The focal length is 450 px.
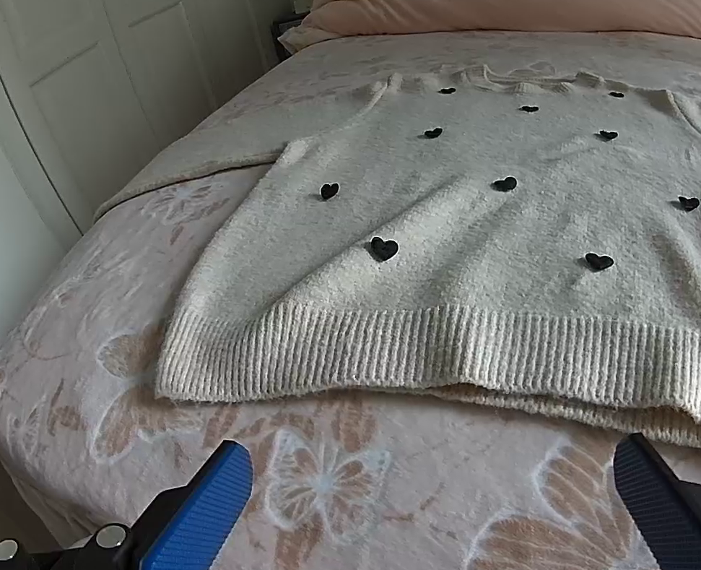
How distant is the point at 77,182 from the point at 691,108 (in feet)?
4.432

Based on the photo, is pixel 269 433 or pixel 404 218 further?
pixel 404 218

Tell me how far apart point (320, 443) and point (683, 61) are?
90.2 centimetres

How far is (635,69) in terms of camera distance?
0.570 meters

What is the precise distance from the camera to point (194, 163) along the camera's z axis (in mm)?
567

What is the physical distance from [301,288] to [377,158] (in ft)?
0.655

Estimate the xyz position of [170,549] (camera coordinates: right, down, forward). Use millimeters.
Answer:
(-37, 48, 69)

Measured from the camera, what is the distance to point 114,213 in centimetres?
54.7

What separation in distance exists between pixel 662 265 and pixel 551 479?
16.5 cm

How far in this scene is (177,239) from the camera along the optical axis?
44.1 centimetres

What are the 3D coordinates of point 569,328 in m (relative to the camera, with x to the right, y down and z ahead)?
(0.120, 0.023, 0.223)

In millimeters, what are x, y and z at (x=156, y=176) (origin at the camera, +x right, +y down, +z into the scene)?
(-279, -153, 576)

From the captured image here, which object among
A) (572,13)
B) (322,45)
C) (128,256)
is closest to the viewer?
(128,256)

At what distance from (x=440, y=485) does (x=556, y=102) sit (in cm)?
45.8

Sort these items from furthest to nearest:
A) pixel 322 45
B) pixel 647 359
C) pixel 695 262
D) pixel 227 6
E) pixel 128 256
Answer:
pixel 227 6, pixel 322 45, pixel 128 256, pixel 695 262, pixel 647 359

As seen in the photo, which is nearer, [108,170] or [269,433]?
[269,433]

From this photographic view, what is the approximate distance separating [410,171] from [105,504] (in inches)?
14.27

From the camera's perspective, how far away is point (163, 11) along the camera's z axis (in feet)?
3.878

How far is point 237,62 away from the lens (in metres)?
1.587

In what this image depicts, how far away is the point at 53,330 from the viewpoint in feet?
1.246

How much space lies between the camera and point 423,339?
0.798ft

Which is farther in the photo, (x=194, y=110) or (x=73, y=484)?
(x=194, y=110)

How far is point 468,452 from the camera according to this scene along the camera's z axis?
200 millimetres
